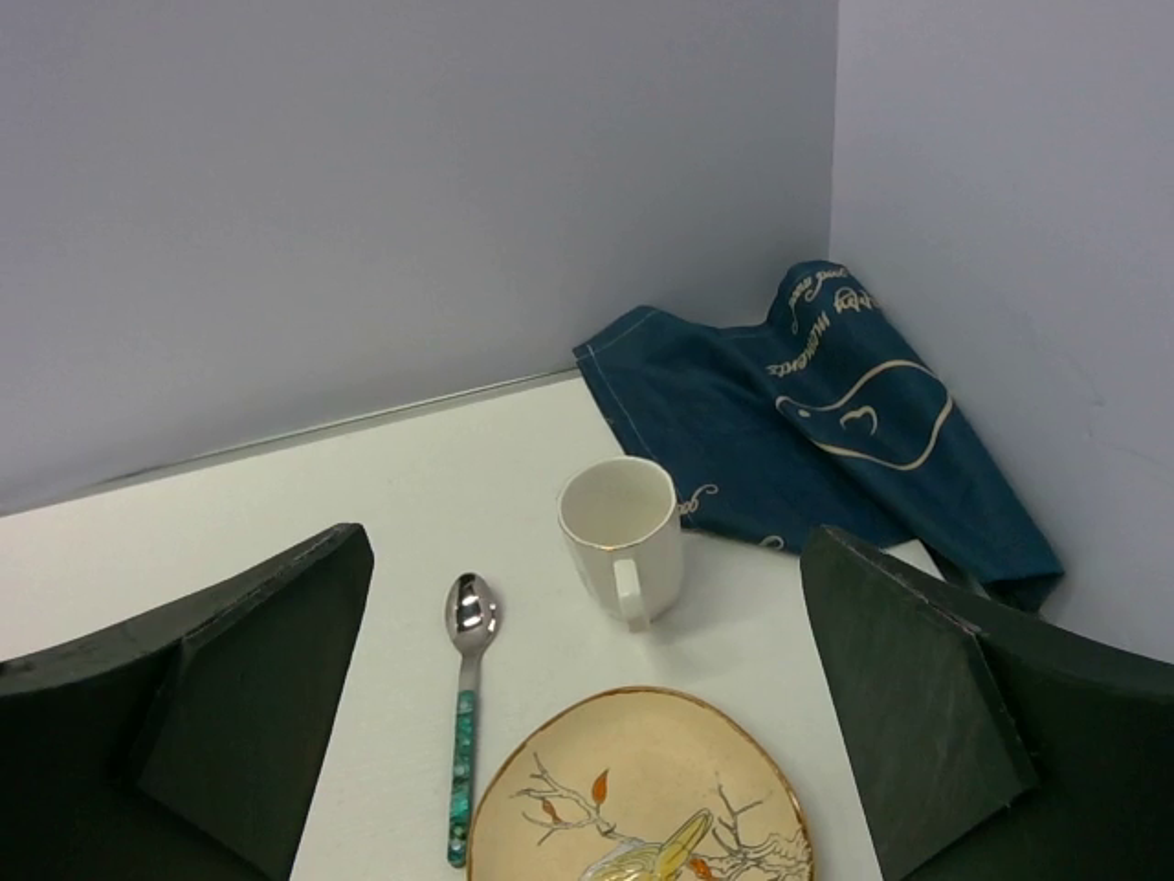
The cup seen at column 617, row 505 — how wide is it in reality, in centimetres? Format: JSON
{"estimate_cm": 7}
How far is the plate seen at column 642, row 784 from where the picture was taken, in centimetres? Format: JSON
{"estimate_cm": 46}
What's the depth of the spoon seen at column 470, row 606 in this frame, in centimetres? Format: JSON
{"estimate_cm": 57}
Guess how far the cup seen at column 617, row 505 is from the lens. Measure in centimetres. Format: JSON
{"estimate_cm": 53}
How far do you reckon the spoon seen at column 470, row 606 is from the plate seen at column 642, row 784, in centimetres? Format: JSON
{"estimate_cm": 19}
